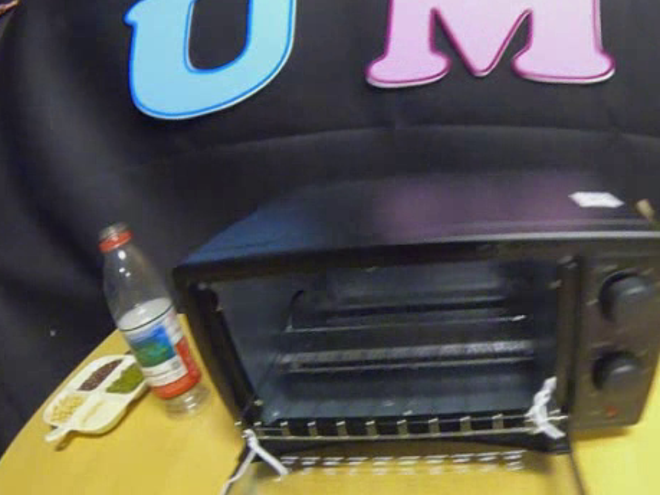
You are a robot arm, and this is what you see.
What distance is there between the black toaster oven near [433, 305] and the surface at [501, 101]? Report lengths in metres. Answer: I get 0.386 m.
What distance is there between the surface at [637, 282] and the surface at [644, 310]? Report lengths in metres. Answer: I get 0.023 m.
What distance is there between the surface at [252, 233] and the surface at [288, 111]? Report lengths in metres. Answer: I get 0.397 m.
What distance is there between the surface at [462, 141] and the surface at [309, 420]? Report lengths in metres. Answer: I get 0.512 m.
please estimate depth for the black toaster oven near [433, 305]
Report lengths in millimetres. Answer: Its depth is about 453 mm.
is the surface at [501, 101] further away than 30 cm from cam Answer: yes
